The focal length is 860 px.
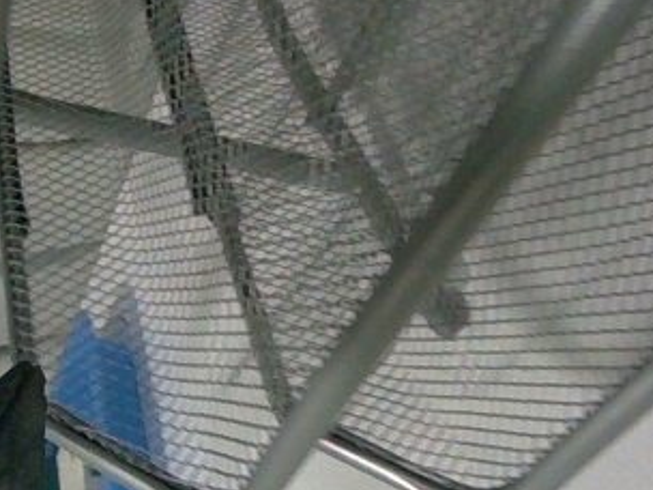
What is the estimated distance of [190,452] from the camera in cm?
16.9

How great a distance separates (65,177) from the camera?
0.21 metres

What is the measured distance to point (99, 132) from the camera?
0.22 m

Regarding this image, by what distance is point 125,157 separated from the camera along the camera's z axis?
0.22 metres

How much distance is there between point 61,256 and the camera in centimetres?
19.8

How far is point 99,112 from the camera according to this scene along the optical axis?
0.23 meters

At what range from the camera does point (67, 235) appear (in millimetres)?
202

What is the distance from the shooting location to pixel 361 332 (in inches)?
4.53

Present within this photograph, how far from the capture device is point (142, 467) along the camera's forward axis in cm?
16.9
